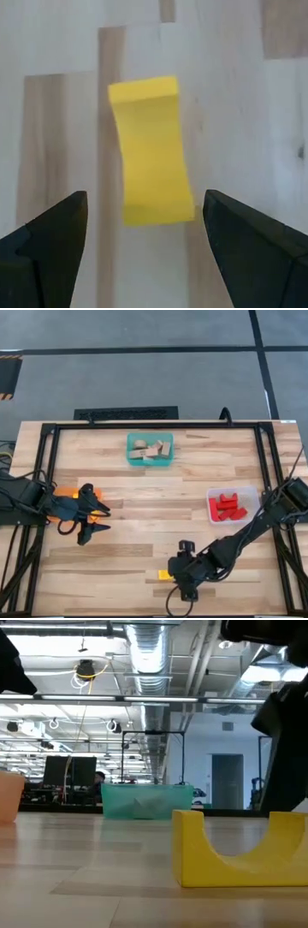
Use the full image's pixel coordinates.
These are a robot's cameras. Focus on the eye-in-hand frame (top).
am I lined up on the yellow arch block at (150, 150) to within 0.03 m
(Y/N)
Y
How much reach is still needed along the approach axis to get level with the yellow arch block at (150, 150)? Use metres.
0.023 m
